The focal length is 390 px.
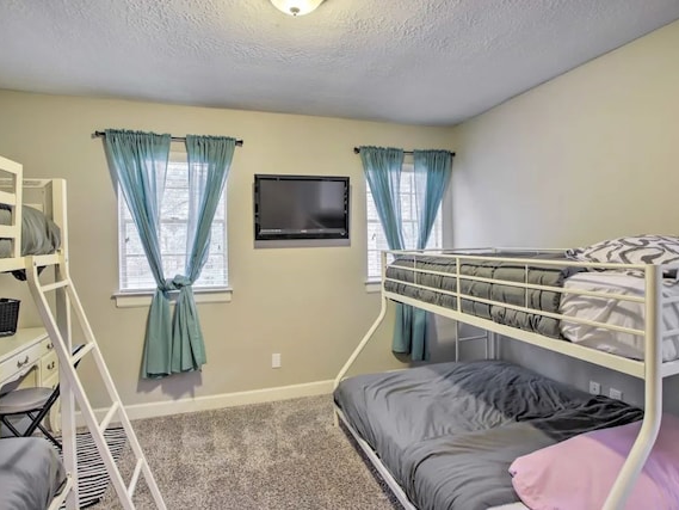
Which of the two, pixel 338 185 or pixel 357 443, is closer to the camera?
pixel 357 443

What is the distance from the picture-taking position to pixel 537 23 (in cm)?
203

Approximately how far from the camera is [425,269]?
2.41m

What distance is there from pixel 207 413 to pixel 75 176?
2054 millimetres

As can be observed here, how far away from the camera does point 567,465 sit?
142 centimetres

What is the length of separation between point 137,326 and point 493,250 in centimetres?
294

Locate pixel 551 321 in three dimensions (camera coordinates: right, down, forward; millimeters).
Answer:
(818, 257, 1519)

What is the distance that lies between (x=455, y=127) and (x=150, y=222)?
9.44 ft

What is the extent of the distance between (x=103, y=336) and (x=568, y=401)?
3.21 m

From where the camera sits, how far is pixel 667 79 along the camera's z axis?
2101 millimetres

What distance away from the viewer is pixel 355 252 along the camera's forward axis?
3600 mm

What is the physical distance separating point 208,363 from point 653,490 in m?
2.85

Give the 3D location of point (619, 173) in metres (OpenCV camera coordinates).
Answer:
(1.68, -0.49, 2.36)

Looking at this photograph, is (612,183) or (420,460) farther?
(612,183)

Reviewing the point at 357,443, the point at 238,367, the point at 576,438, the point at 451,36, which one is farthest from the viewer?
the point at 238,367

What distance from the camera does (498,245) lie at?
3405mm

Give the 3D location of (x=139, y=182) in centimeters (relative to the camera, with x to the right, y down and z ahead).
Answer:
(-150, -54, 294)

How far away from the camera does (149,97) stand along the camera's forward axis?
2931mm

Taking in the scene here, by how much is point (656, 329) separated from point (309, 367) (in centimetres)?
275

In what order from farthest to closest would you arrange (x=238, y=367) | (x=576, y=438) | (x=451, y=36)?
(x=238, y=367) → (x=451, y=36) → (x=576, y=438)

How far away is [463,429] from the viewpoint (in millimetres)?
2025

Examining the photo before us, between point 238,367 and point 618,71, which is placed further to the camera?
point 238,367

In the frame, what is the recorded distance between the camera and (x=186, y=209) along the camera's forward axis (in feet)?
10.4
